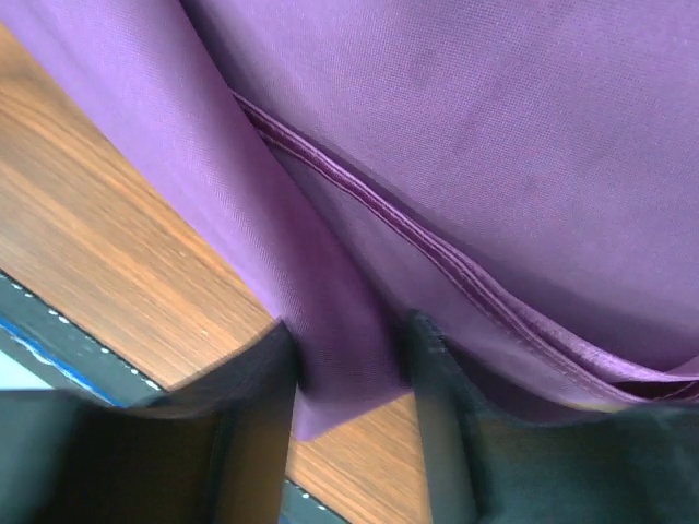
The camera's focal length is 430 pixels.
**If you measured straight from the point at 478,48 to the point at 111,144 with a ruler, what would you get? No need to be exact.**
14cm

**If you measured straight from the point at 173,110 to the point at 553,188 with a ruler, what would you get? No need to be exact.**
10cm

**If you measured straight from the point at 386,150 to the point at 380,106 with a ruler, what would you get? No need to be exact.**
1cm

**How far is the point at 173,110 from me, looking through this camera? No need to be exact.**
12cm

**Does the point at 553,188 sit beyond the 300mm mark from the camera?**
No

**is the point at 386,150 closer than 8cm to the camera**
No

